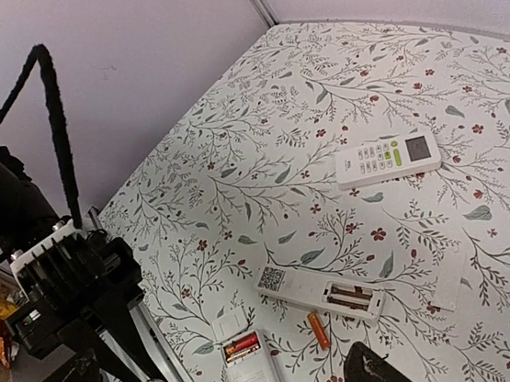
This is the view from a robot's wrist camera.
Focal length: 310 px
If grasping right here misses the white remote control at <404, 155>, should the retry be further to the right or left in the camera view?
Answer:
Right.
Which way should I push the white remote control to get it farther from the red-orange battery at <249, 340>: left or right, from the camera's view?
Answer:
Right.
Does a band rising from the image's bottom edge touch the orange battery at <312, 317> before it touches the white remote control?
Answer:
Yes.
